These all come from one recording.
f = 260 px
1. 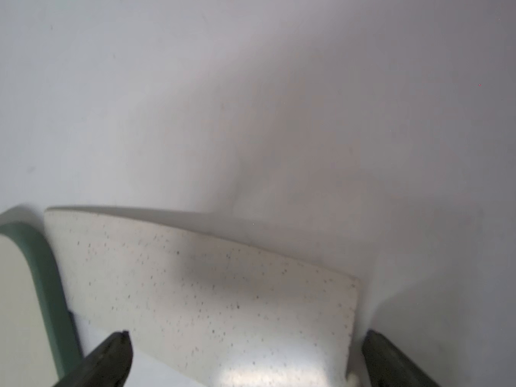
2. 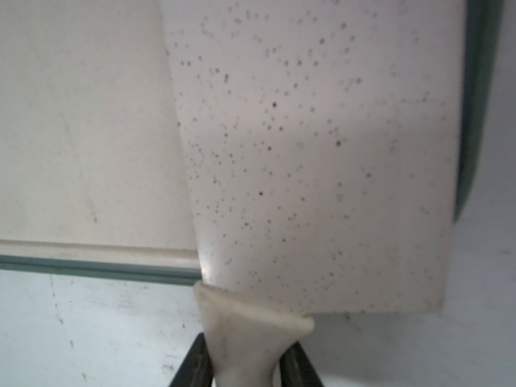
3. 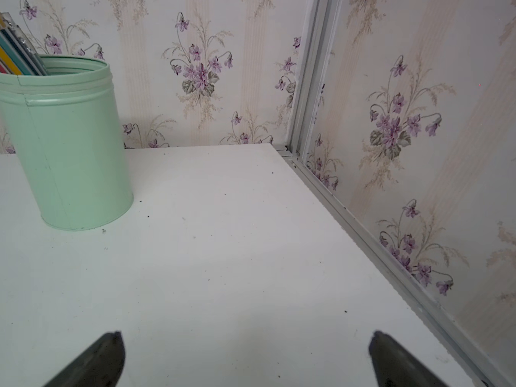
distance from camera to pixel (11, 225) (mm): 276
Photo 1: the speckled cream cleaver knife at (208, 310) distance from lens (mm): 117
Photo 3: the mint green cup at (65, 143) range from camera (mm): 236
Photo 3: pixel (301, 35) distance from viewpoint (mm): 496
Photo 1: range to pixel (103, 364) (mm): 77
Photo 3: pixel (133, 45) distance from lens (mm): 411
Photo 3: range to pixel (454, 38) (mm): 304
